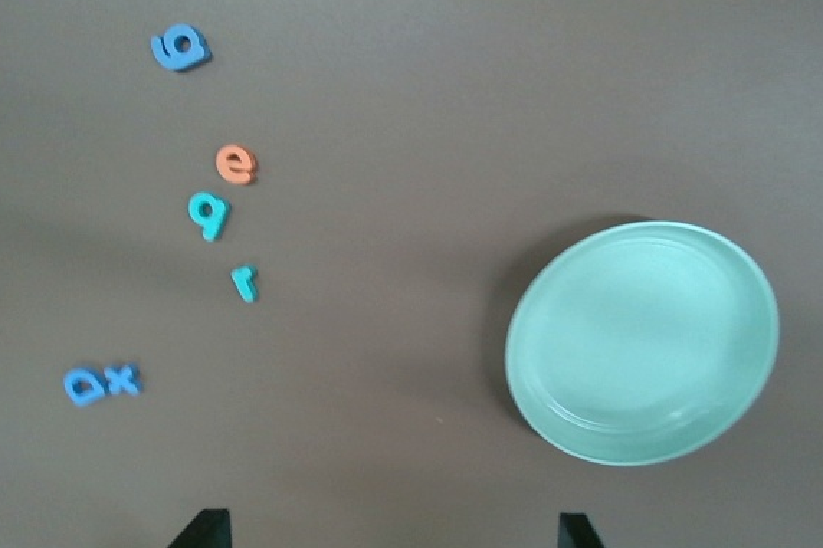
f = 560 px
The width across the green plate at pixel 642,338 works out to 198 millimeters.
